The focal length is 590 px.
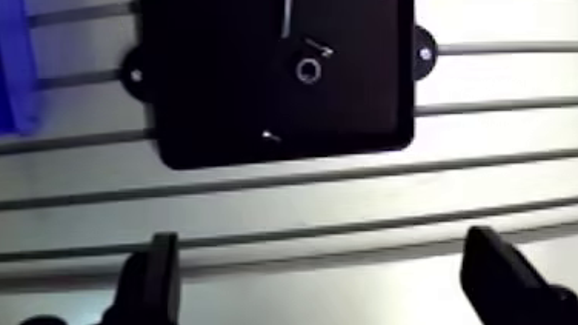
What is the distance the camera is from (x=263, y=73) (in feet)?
1.448

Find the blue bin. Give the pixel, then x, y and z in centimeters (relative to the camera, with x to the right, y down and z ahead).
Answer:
(9, 19), at (-18.8, -10.0, 36.3)

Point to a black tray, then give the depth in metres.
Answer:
(217, 113), 0.446 metres

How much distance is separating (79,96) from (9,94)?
85 mm

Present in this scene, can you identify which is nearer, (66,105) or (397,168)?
(66,105)

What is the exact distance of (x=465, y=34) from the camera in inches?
18.00

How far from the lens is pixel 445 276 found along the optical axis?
0.529 metres

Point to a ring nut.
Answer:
(309, 68)

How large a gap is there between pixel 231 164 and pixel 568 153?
31.6 cm

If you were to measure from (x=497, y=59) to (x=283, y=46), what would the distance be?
0.182m

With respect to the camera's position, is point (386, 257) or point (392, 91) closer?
point (392, 91)

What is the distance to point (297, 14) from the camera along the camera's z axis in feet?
1.412

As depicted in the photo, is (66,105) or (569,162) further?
(569,162)

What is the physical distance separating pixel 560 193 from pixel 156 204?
1.228ft

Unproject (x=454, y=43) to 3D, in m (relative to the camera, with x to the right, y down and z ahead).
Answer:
(0.135, -0.095, 0.459)

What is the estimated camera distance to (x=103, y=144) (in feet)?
1.486

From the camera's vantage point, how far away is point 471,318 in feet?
1.811

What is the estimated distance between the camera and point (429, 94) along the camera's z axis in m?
0.472

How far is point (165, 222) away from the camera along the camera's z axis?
1.584 ft

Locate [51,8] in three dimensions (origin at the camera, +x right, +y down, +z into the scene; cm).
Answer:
(-17.6, -11.7, 40.7)

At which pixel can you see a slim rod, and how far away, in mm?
(288, 2), 421 mm
